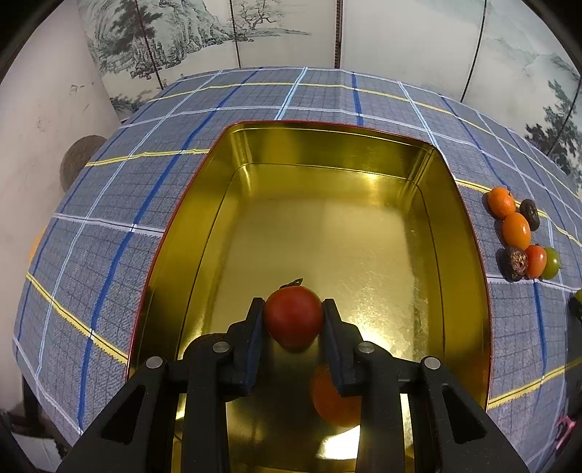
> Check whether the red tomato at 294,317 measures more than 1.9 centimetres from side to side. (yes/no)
yes
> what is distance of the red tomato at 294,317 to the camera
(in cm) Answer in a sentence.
The estimated depth of the red tomato at 294,317 from the camera is 10.0 centimetres.
